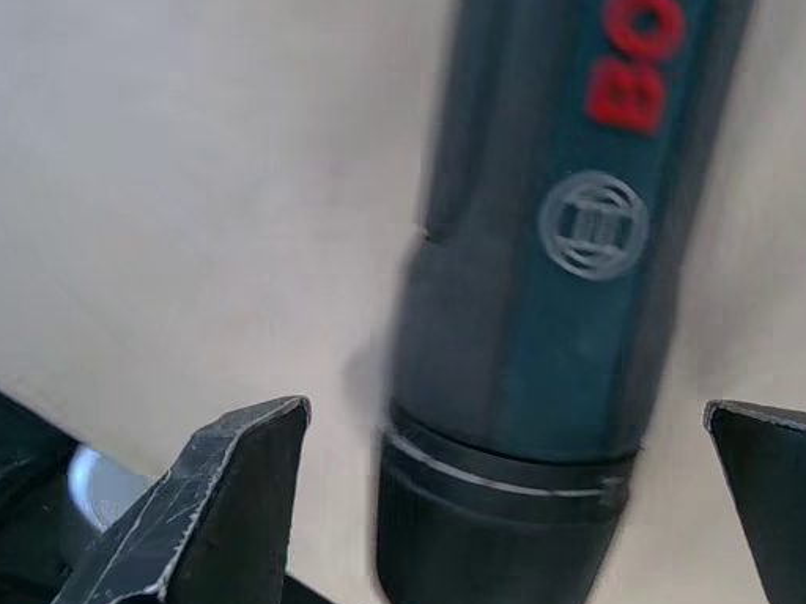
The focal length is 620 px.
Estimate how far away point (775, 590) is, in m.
0.086
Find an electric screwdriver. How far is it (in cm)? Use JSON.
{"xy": [591, 74], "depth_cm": 6.7}
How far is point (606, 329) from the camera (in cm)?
7.7
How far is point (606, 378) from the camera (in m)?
0.079
